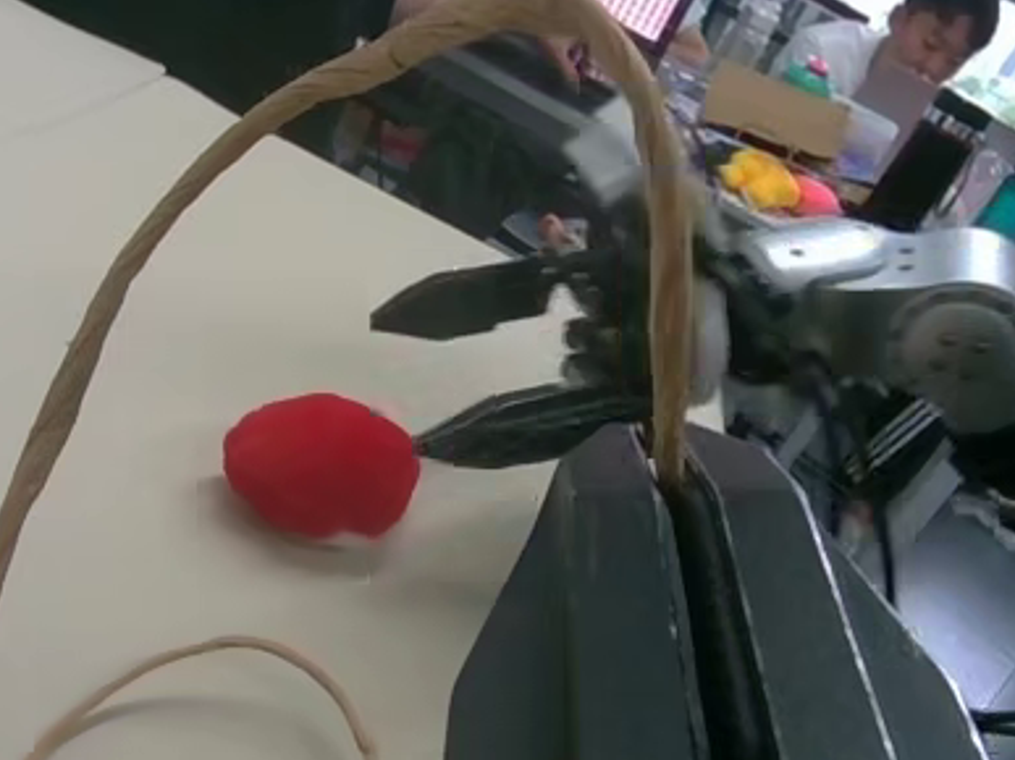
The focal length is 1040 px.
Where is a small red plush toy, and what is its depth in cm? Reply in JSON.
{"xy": [323, 467], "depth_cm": 35.6}
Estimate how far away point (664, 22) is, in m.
1.36
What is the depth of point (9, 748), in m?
0.26
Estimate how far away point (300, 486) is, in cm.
35.3
